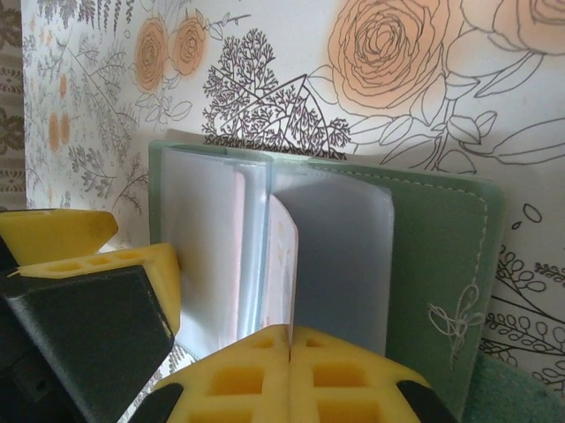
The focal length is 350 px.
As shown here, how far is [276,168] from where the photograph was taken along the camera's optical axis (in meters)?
0.124

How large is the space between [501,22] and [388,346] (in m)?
0.086

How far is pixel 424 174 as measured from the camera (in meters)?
0.089

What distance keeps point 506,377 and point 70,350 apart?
119 millimetres

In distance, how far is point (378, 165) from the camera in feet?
0.324

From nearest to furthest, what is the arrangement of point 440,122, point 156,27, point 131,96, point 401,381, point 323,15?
point 401,381 → point 440,122 → point 323,15 → point 156,27 → point 131,96

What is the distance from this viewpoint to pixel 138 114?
0.676 feet

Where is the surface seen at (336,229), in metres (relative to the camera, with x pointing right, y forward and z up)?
(0.016, 0.106, -0.006)

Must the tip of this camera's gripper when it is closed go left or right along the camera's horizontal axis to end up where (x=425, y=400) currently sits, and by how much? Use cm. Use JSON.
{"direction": "right", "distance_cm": 2.2}

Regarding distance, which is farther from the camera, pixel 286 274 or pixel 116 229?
pixel 116 229

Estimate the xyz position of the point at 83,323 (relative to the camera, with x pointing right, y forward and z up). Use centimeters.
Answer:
(-6.2, 10.6, -3.5)

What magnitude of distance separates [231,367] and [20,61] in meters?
0.599

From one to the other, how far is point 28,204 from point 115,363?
434mm

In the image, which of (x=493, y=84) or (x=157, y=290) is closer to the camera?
(x=493, y=84)

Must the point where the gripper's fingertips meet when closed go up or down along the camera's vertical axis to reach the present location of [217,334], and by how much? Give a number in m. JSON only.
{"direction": "down", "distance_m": 0.020}

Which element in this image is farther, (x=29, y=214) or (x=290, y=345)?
(x=29, y=214)

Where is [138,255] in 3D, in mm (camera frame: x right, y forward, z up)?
(-58, 135, -17)

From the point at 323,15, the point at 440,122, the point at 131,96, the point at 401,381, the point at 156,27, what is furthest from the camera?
the point at 131,96

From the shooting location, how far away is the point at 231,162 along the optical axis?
13.8 centimetres

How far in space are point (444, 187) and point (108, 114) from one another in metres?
0.233

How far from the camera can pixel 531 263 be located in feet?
0.246

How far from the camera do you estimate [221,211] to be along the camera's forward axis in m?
0.144

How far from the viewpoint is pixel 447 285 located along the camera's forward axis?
0.282ft

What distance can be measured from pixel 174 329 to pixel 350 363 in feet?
0.283

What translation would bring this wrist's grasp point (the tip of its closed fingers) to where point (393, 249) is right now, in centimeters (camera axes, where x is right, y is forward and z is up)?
(2.9, 0.2, 2.5)

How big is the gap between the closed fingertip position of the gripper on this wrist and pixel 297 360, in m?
0.023

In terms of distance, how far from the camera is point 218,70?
14.9 centimetres
